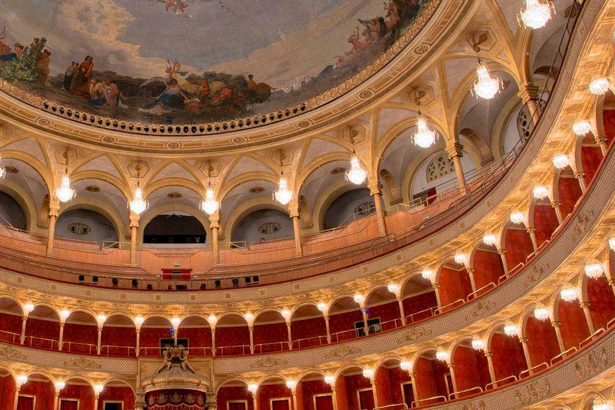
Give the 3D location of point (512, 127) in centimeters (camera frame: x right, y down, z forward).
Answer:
(840, -332, 3152)

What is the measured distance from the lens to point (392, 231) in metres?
32.7

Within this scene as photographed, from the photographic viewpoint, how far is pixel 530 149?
23.2 meters

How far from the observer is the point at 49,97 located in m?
31.0

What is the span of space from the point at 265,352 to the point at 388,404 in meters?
5.78

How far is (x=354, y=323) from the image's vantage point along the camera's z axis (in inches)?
1291

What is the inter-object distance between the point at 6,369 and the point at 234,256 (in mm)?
12696

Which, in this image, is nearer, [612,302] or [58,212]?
[612,302]

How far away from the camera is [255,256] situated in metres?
34.8

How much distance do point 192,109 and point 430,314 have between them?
15.4 m

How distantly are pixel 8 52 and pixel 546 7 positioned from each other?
21.8 m

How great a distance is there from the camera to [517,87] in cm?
3149

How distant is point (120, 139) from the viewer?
33.2m

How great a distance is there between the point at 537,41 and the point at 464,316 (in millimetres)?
10834

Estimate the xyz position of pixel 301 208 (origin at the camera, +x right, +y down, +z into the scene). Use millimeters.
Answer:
(-520, 206, 36208)

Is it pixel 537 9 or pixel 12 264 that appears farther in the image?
pixel 12 264

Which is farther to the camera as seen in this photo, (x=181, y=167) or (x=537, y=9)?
(x=181, y=167)

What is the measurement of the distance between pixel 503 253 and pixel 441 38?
9014 mm

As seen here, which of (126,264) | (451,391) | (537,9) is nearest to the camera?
(537,9)

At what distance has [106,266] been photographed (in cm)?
3263

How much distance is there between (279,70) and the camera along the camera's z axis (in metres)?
33.6

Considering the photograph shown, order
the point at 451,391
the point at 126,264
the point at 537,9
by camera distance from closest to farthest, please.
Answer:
the point at 537,9, the point at 451,391, the point at 126,264

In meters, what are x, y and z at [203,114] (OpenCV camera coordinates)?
(-5.44, -4.65, 34.78)
